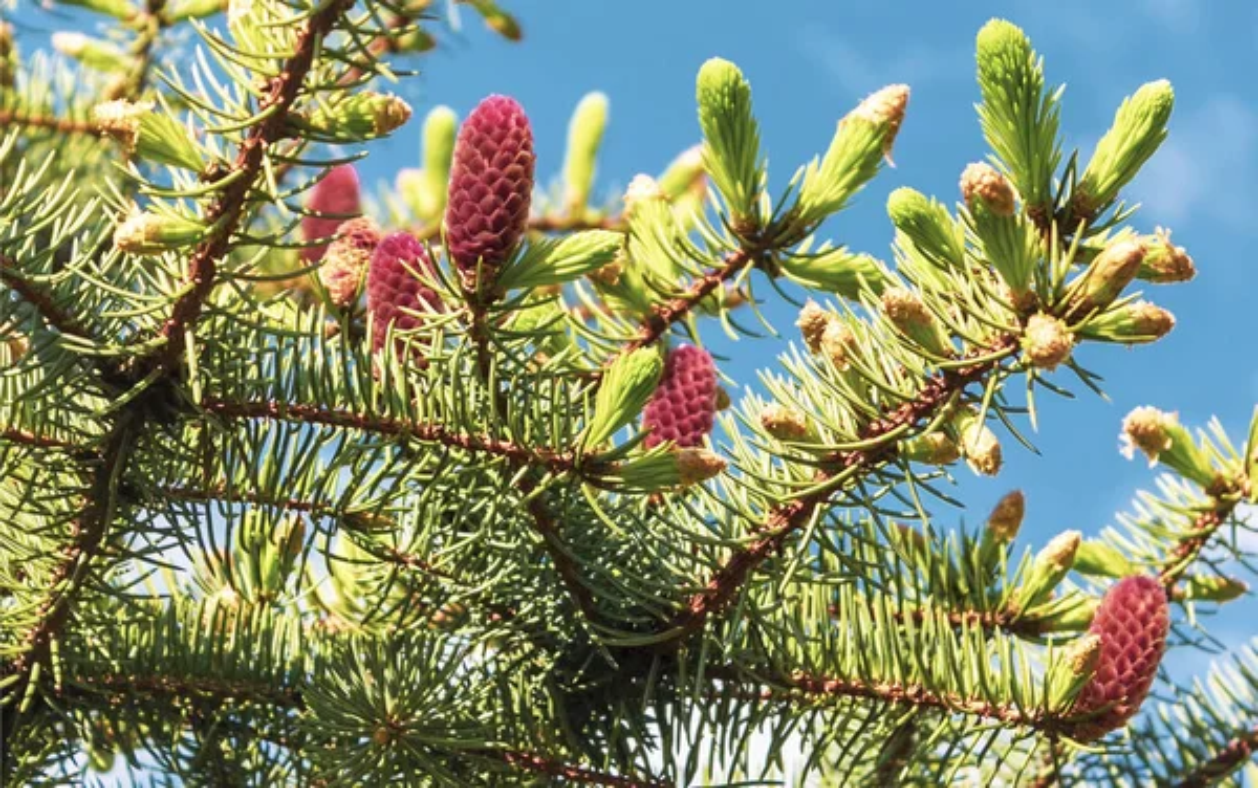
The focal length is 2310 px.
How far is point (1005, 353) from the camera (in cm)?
53.3
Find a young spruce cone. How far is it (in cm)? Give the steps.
Pixel: (489, 185)
Endpoints: (472, 279), (504, 97)
Apparent size = √((504 − 472)² + (279 − 97)²) = 185 px
Physical size ≈ 4.3 cm
Depth = focal length × physical size / apparent size = 2310 × 4.3 / 185 = 53.7 cm
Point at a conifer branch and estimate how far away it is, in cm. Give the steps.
Pixel: (395, 428)
Endpoints: (206, 399), (575, 462)
Apparent size = √((575 − 206)² + (462 − 399)²) = 374 px
Physical size ≈ 9.4 cm
Depth = focal length × physical size / apparent size = 2310 × 9.4 / 374 = 58.1 cm
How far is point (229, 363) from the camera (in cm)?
59.1
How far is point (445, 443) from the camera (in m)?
0.584
